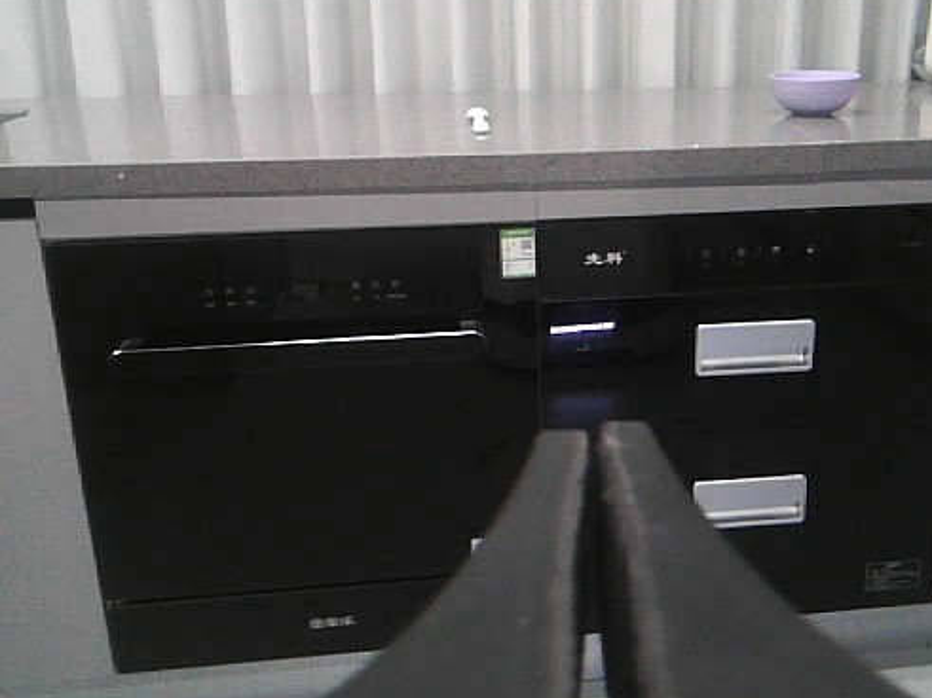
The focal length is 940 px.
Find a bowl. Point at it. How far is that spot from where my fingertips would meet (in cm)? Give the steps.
Where the fingertips would meet: at (588, 486), depth: about 12.0 cm
Bowl: at (803, 91), depth: about 136.0 cm
Ahead = object depth - fingertip depth = 136.0 - 12.0 = 124.0 cm
Right of the fingertips: about 31.4 cm
Down from the fingertips: about -26.1 cm
Total distance = sqrt(ahead^2 + right^2 + down^2) = sqrt(124.0^2 + 31.4^2 + (-26.1)^2) = 130.5 cm
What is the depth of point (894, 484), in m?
1.359
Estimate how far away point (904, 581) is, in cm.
141.2
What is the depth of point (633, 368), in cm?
125.6
